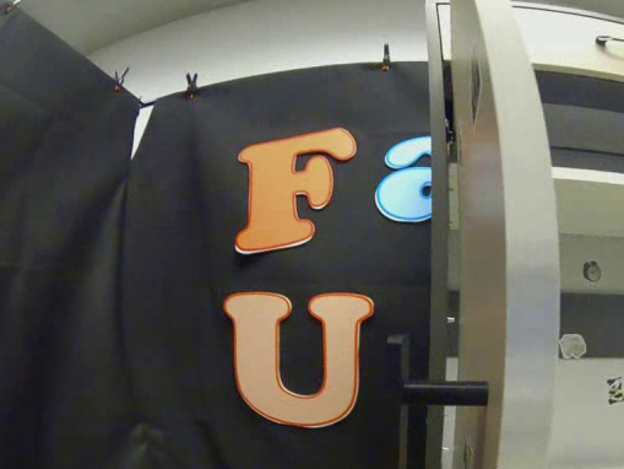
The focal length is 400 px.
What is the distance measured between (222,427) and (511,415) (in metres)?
0.966

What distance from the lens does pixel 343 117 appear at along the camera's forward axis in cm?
98.2

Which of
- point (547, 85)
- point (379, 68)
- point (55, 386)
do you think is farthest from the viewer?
point (379, 68)

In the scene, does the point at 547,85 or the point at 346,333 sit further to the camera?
the point at 346,333

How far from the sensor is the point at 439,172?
0.350 meters

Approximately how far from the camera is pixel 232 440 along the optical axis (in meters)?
0.847

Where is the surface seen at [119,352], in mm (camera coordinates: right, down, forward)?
(-492, 296, 856)

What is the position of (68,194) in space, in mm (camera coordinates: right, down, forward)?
(-579, -144, 804)

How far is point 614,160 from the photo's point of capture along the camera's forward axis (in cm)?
58.5

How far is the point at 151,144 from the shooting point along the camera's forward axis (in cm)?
110.2

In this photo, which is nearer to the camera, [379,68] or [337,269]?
[337,269]

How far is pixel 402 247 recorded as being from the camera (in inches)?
31.90

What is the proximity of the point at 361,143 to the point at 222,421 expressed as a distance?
0.851 meters

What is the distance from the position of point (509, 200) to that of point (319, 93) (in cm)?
103.5

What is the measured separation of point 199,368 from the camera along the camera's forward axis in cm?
91.6

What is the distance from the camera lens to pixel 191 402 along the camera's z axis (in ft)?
2.942

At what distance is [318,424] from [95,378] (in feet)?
1.774

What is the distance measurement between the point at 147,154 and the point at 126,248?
1.080ft

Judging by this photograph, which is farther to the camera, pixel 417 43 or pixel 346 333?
pixel 417 43

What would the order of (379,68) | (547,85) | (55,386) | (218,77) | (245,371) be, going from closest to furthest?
(547,85) < (55,386) < (245,371) < (379,68) < (218,77)

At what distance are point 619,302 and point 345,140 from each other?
733mm

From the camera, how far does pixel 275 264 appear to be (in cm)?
89.5

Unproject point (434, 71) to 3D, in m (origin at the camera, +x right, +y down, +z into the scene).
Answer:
(0.122, -0.213, 0.390)
